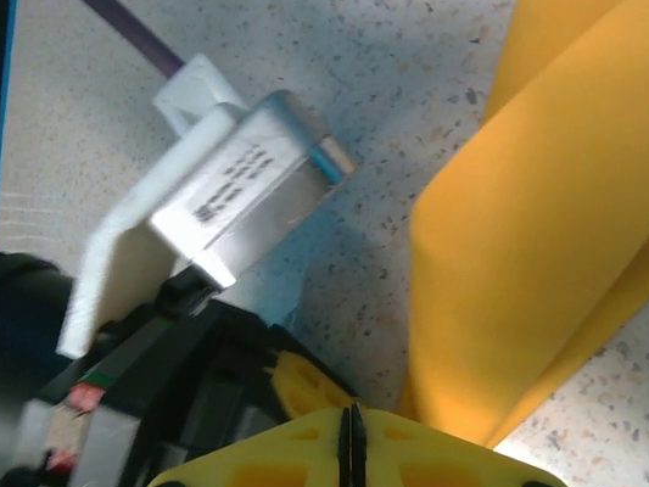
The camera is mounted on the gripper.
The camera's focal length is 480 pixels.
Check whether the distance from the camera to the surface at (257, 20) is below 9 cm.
No
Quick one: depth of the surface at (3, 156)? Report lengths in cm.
Estimated at 51.2 cm.
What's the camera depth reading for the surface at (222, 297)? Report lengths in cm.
22.2 cm from the camera.
